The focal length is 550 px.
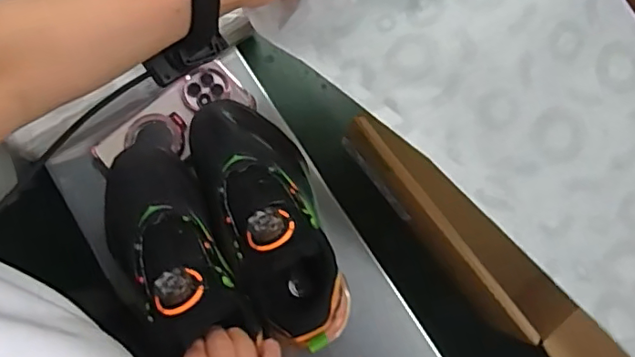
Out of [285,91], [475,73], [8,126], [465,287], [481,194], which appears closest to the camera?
[8,126]

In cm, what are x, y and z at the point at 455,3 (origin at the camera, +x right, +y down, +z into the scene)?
(12.2, -15.5, 48.3)

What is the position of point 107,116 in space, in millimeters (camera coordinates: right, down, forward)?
(-224, -67, 594)

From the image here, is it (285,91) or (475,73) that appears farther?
(285,91)

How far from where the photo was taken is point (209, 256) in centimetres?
46.5

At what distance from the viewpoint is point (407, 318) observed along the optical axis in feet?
1.783

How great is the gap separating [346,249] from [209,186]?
153 millimetres

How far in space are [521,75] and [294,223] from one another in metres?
0.231

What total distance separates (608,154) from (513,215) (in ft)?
0.416

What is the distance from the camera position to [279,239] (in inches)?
17.26

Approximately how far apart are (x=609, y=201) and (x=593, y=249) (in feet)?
0.147

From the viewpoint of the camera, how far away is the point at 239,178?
499 millimetres

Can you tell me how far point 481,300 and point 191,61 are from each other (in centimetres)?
34.0

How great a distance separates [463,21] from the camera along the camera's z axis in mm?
473

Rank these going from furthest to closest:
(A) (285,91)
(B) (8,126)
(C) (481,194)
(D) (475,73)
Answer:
(A) (285,91) > (D) (475,73) > (C) (481,194) > (B) (8,126)

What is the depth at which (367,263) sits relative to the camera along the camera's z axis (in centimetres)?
56.1

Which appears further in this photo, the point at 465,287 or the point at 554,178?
the point at 465,287

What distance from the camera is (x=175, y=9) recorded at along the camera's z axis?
1.307ft

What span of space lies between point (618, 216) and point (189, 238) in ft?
1.211

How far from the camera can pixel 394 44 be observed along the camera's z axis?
0.488m

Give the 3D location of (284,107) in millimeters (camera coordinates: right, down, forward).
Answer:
(-40, -87, 669)

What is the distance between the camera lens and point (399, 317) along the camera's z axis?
545 mm
